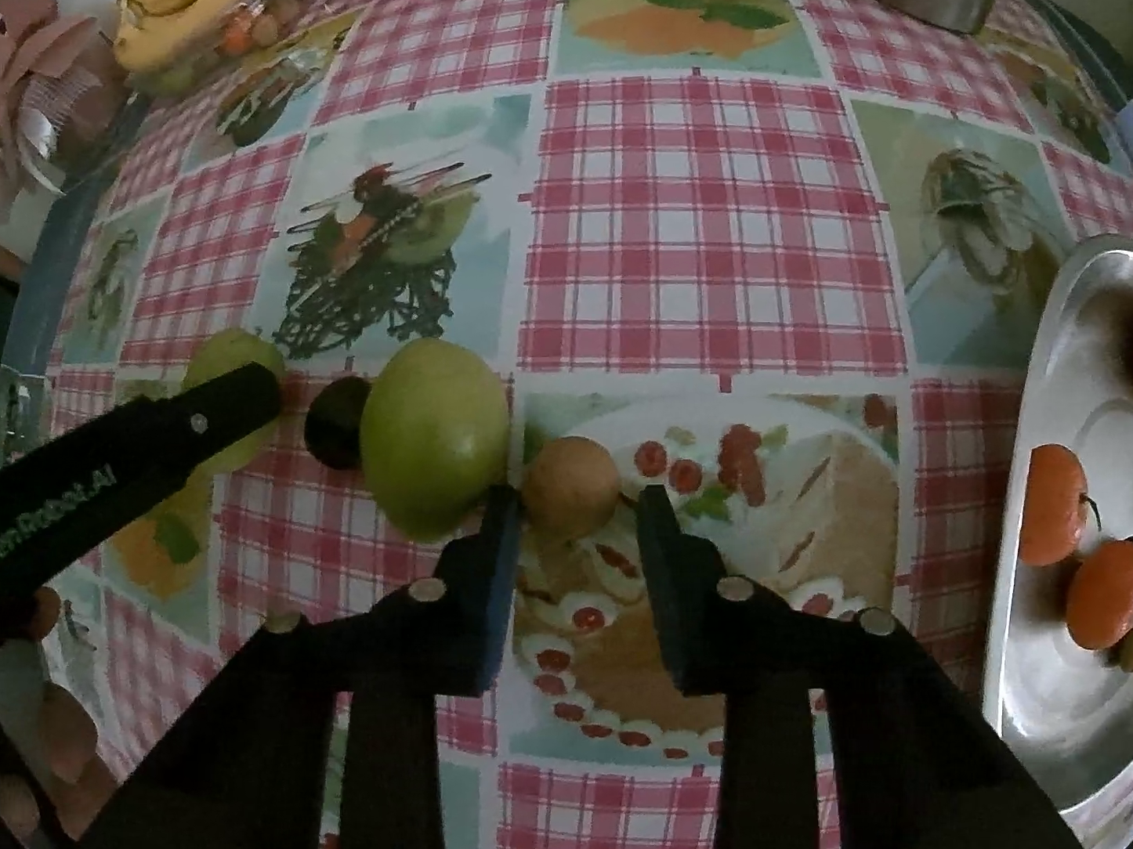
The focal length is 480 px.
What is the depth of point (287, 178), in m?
0.19
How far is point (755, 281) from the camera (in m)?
0.14
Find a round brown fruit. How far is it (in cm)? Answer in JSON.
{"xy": [569, 489], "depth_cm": 11.9}
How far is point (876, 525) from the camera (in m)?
0.12
